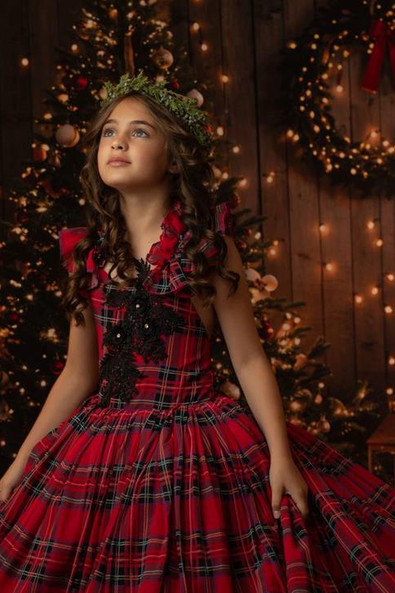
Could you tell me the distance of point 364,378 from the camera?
192 inches

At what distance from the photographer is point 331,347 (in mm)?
4903

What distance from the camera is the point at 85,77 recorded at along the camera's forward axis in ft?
13.0

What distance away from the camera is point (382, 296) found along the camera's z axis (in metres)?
4.89

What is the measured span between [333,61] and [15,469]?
9.23 ft

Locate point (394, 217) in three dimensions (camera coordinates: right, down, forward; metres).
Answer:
(0.90, -0.36, 4.87)

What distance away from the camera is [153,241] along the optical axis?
269 cm

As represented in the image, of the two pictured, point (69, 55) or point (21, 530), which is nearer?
point (21, 530)

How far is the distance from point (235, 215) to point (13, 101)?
3.84 feet

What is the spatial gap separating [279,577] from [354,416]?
2395mm

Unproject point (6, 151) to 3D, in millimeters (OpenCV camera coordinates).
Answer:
(-857, -653, 4716)

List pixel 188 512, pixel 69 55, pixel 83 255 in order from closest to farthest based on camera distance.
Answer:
pixel 188 512 → pixel 83 255 → pixel 69 55

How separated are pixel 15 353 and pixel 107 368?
1.47 m

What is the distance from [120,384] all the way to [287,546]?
58 cm

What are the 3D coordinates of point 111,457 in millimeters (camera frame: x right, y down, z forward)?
(-195, 365, 2420)

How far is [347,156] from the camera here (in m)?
4.69

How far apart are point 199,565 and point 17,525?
0.43 meters

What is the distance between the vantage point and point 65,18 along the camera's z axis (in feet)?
15.4

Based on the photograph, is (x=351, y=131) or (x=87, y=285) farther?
(x=351, y=131)

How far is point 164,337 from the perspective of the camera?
8.56ft

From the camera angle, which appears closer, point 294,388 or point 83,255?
point 83,255

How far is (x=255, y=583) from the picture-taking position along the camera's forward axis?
2.29m

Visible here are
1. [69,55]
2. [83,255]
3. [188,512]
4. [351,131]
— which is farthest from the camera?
[351,131]
